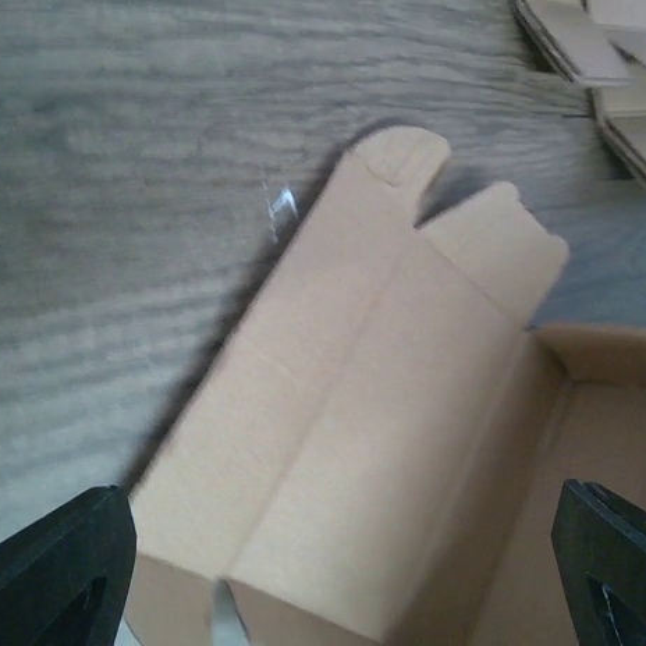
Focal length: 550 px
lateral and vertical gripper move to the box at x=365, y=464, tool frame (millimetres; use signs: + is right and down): 10, 91
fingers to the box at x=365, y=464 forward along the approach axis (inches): 5
